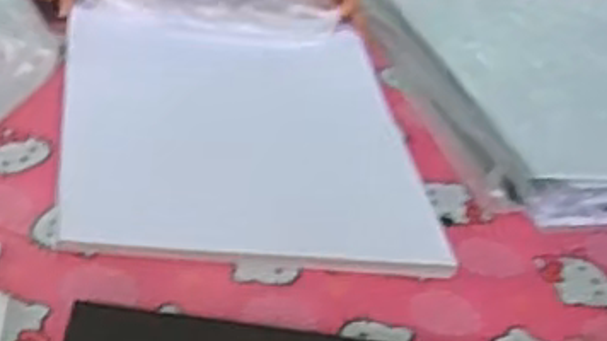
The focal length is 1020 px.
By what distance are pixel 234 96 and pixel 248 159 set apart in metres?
0.126

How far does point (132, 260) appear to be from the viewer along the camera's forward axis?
94.4 cm

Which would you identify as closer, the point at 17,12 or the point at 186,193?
the point at 186,193

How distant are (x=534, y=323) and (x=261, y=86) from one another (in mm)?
446

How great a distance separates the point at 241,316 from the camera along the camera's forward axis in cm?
90.9

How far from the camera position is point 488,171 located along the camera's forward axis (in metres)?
1.193

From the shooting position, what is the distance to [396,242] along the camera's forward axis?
1.034 meters

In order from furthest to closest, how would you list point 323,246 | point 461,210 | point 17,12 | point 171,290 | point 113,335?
point 17,12
point 461,210
point 323,246
point 171,290
point 113,335

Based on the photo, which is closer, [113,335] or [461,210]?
[113,335]

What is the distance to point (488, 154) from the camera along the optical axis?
1.223 m

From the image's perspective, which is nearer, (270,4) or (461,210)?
(461,210)

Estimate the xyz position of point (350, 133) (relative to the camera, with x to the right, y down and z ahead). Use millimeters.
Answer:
(53, -42, 1195)

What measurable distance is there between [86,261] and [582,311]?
1.576ft

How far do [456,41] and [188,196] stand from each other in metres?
0.567

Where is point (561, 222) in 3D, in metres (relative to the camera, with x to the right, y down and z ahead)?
(0.280, 0.058, 1.142)

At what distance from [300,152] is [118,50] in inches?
10.27

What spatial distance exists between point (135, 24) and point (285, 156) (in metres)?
0.291

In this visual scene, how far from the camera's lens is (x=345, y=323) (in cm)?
92.9

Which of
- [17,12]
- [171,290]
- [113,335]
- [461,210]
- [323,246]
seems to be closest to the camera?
[113,335]

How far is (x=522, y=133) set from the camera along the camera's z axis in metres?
1.258

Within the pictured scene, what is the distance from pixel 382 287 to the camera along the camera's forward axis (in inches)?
38.68

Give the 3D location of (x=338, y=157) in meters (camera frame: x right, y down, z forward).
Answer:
(0.038, -0.014, 1.142)

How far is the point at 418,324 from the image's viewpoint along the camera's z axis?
3.109 ft
